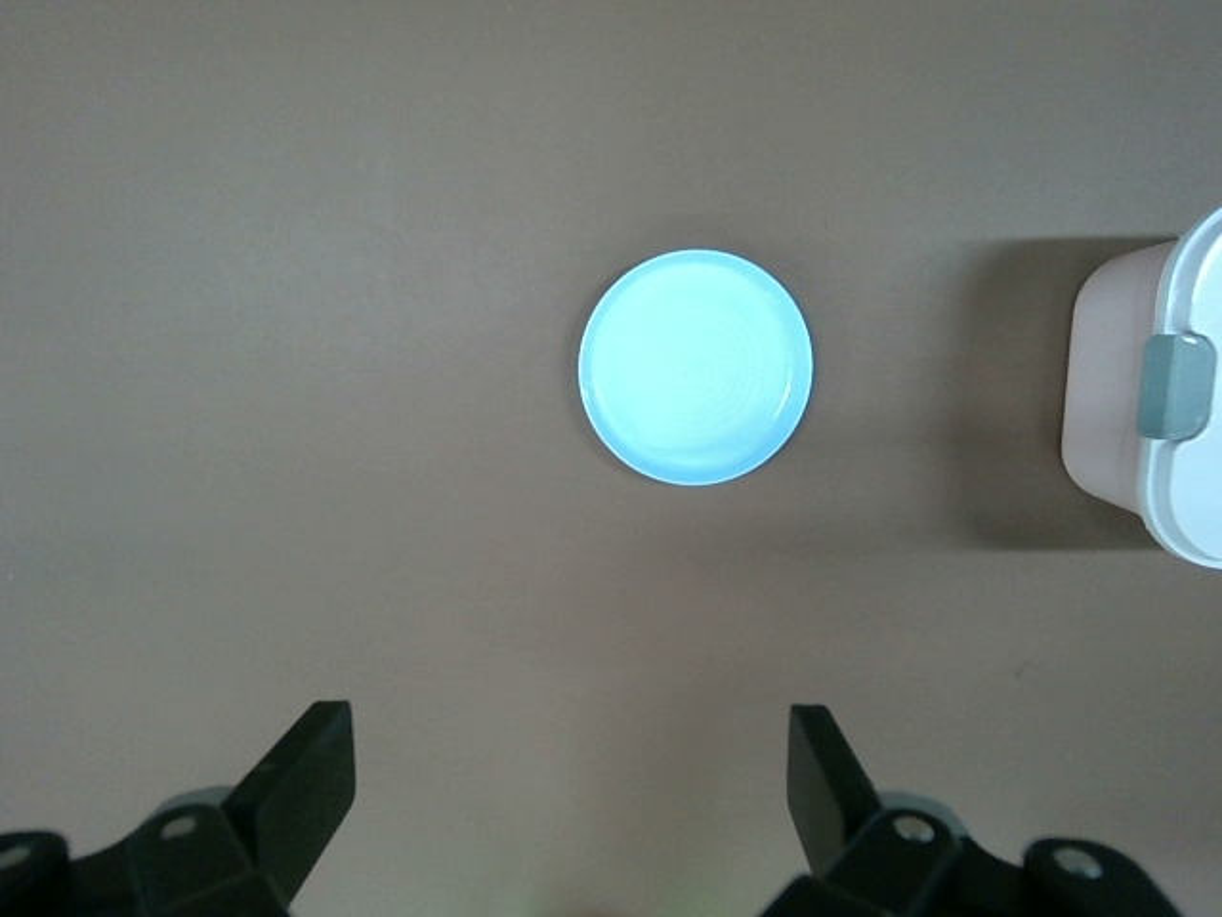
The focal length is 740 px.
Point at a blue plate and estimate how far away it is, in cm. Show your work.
Position in the image: (697, 358)
Endpoints: (579, 367), (812, 367)
Size in pixels = 812 - 579 = 233 px
Physical size ~ 18.6 cm
Depth = focal length * physical size / size in pixels = 740 * 18.6 / 233 = 59.1 cm
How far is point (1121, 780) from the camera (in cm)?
66.5
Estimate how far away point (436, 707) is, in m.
0.650
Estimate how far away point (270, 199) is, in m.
0.582
